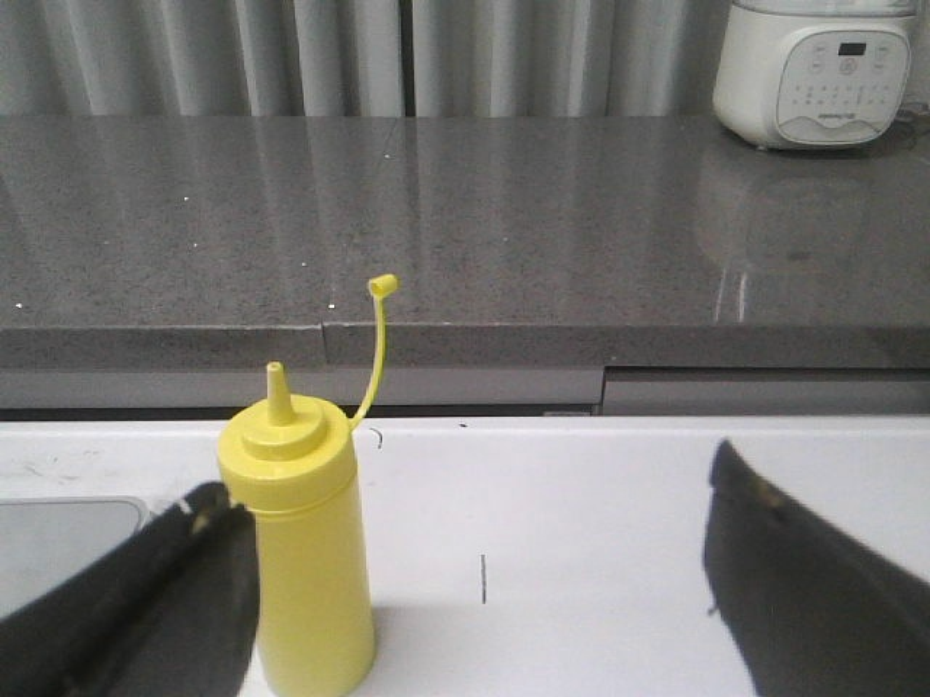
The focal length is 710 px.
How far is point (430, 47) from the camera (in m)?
1.059
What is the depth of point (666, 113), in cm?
110.7
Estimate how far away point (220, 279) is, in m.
0.626
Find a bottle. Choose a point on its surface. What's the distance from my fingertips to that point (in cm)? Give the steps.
Where the fingertips would meet: pixel (479, 527), depth ≈ 11.7 cm
Bottle: pixel (288, 465), depth ≈ 31.4 cm
Ahead = object depth - fingertip depth = 31.4 - 11.7 = 19.7 cm
Right of the fingertips ≈ -7.8 cm
Down from the fingertips ≈ 2.7 cm
Straight-line distance = sqrt(ahead^2 + right^2 + down^2) = sqrt(19.7^2 + (-7.8)^2 + 2.7^2) = 21.4 cm
